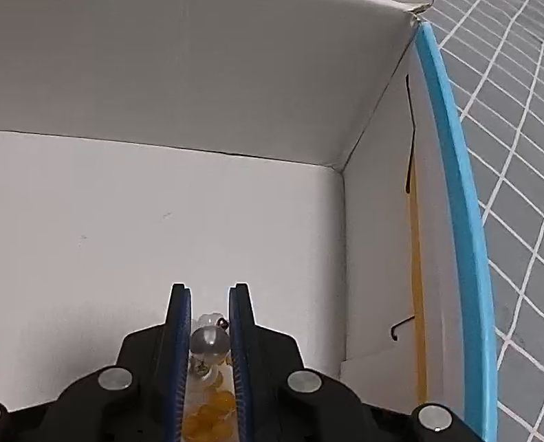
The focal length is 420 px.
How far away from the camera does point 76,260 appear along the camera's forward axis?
0.659ft

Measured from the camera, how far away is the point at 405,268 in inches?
5.88

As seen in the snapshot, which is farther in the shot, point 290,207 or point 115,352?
point 290,207

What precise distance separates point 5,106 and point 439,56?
0.22m

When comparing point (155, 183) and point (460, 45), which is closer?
point (155, 183)

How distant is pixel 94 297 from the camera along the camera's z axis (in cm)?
19.5

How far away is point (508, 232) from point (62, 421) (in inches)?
11.02

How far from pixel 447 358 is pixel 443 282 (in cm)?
2.2

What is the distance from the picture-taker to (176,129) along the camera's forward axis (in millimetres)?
224

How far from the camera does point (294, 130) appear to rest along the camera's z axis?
8.70 inches

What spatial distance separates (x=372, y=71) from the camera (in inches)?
7.04

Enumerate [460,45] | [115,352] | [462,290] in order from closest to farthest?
[462,290] < [115,352] < [460,45]

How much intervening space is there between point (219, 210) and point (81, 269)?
0.08 meters

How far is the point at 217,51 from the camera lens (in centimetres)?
17.3

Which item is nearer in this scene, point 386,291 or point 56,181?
point 386,291

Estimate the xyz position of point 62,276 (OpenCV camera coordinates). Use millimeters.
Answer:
(-105, 30, 196)

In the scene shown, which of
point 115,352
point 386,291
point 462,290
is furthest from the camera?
point 115,352

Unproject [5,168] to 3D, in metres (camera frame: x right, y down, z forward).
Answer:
(-0.157, -0.030, 0.214)

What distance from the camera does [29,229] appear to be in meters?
0.20

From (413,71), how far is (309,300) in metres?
0.12

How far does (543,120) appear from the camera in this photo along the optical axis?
1.085ft

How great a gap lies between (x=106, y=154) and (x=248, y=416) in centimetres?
19.6

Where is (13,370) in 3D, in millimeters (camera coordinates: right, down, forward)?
(-123, 76, 170)
